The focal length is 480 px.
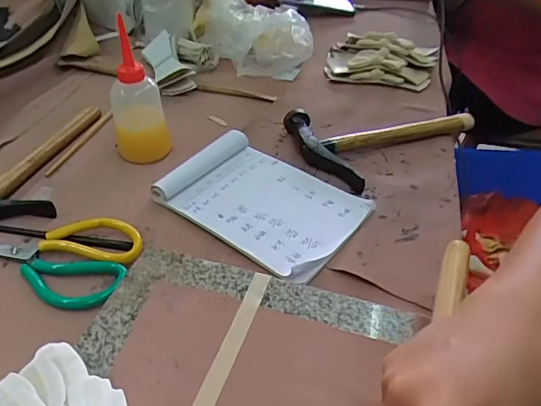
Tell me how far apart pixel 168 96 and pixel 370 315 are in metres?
0.46

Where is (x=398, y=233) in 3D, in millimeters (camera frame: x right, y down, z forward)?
(131, 31, 497)

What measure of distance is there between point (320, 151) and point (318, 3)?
56.4 cm

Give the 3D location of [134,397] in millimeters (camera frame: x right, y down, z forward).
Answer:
(-96, 137, 336)

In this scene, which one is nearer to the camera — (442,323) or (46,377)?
(442,323)

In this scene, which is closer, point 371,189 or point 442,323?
point 442,323

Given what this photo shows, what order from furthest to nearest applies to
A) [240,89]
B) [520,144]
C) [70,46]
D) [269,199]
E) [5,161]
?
[520,144] → [70,46] → [240,89] → [5,161] → [269,199]

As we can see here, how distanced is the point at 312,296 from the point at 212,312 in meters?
0.09

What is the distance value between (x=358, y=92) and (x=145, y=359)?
537 millimetres

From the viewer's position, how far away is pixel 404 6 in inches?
40.44

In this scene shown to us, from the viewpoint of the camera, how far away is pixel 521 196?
3.378 feet

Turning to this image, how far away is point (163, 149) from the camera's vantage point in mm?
596

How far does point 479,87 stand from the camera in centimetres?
105.9

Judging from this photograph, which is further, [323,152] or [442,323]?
[323,152]

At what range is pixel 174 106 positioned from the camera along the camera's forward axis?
693 mm

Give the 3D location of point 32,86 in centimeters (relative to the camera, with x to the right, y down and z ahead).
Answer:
(-34.6, -16.9, 68.5)

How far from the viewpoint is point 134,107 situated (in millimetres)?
549

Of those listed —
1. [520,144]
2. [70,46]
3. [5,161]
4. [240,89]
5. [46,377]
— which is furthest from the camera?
[520,144]

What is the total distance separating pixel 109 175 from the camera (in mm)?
574

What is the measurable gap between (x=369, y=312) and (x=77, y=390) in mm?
228

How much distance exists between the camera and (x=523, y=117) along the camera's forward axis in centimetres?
109.8

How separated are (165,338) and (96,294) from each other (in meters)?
0.10

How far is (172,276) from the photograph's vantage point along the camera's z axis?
42.1 centimetres
